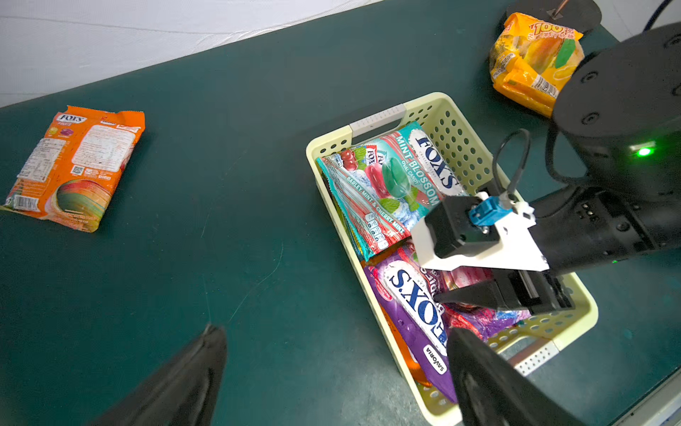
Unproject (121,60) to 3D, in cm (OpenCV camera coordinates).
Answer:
(-35.2, -22.1, 38.7)

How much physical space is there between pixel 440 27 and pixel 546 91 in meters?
0.23

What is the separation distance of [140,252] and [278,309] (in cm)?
19.4

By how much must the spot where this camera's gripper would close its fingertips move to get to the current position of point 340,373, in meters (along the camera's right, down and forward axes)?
(0.004, 0.133, 0.185)

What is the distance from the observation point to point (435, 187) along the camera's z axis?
28.7 cm

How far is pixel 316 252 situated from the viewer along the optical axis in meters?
0.32

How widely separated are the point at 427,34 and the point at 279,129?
343mm

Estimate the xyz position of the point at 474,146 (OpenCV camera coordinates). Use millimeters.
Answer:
(173, -70, 300)

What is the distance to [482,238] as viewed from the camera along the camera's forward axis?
15.3cm

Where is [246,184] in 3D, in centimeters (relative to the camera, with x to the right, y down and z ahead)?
(-13.2, -2.9, 34.9)

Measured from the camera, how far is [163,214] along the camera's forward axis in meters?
0.33

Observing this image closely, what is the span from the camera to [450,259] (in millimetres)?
164

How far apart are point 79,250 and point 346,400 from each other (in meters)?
0.38

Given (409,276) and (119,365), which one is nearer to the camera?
(409,276)

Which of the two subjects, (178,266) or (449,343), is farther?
(178,266)

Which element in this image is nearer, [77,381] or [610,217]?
[610,217]

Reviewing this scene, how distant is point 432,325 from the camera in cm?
23.3

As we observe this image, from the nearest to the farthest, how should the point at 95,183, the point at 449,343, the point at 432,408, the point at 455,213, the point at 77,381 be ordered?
the point at 449,343, the point at 455,213, the point at 432,408, the point at 77,381, the point at 95,183

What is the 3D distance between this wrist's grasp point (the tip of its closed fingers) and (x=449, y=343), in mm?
47

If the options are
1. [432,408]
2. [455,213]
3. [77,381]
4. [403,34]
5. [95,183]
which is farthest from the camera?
[403,34]

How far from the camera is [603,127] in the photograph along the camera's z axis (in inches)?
5.16

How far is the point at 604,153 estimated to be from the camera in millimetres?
139

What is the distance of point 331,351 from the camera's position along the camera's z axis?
0.942 ft

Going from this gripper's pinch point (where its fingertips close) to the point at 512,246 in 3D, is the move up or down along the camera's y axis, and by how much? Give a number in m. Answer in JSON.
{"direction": "up", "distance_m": 0.025}

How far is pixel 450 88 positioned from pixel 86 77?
0.61 meters

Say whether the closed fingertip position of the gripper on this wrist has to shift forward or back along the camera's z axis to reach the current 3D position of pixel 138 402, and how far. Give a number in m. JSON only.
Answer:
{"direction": "back", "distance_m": 0.034}

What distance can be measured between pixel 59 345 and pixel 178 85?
14.42 inches
